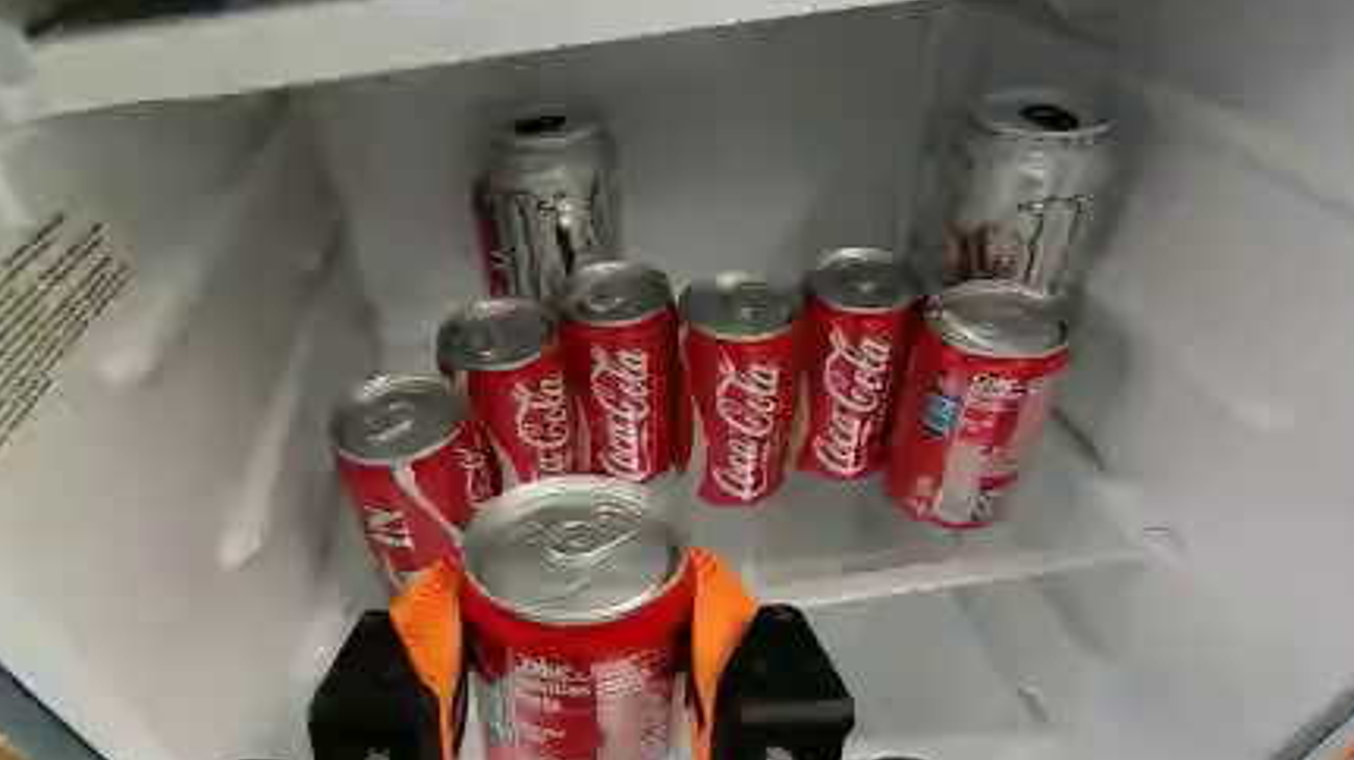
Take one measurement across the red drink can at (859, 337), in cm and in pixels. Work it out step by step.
Actual span ≈ 11.0 cm
Edge pixels: (853, 479), (863, 250)
Span in the image = √((863 - 853)² + (479 - 250)²) = 229 px
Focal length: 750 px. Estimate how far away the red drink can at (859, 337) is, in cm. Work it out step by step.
Distance = focal length · actual span / span in the image = 750 · 11.0 / 229 = 36.0 cm
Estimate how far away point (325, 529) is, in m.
0.374
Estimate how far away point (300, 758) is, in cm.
31.7
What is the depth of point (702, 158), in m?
0.480
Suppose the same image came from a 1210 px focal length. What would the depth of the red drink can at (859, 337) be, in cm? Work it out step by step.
Distance = focal length · actual span / span in the image = 1210 · 11.0 / 229 = 58.1 cm
